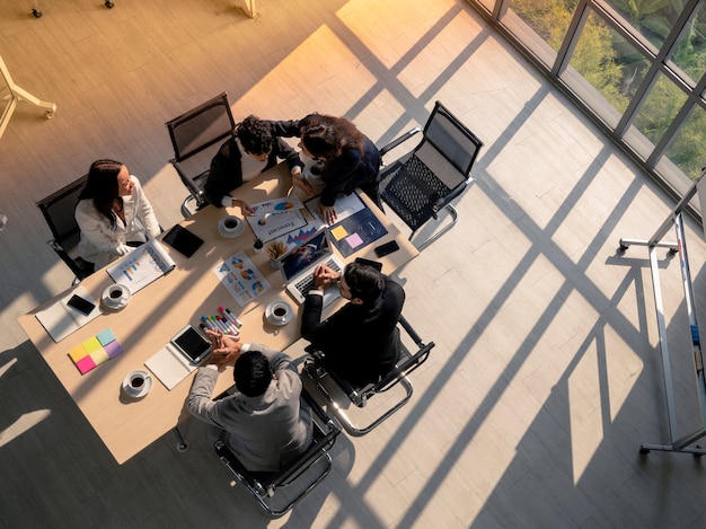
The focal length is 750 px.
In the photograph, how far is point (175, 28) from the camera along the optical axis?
245 inches

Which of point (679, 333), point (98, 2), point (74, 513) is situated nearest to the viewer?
point (74, 513)

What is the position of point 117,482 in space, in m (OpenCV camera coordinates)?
(-1.39, 1.29, 4.45)

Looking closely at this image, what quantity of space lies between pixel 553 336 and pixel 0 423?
3590 millimetres

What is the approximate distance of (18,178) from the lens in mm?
5395

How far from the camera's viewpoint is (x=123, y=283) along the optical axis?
13.4 feet

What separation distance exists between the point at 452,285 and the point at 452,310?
193 millimetres

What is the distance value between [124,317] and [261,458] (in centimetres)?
103

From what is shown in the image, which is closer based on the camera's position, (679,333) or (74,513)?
(74,513)

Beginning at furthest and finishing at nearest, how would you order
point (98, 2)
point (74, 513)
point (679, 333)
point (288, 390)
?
point (98, 2) > point (679, 333) > point (74, 513) > point (288, 390)

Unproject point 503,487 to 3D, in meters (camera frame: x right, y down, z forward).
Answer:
(0.93, 1.38, 4.64)

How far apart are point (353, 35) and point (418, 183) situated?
1.96 meters

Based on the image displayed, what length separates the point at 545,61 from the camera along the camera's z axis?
638 cm

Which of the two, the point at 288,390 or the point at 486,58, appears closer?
the point at 288,390

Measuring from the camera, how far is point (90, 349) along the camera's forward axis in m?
3.88

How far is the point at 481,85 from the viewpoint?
6.26 m

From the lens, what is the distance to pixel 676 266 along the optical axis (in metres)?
5.55

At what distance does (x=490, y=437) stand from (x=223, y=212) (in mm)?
2182

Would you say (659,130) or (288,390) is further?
(659,130)

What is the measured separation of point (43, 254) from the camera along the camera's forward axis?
5.11 meters

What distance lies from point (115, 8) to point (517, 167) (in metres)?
3.55

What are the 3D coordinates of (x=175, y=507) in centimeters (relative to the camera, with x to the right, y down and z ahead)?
(-104, 142, 441)

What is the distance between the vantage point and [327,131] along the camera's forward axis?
4.25m
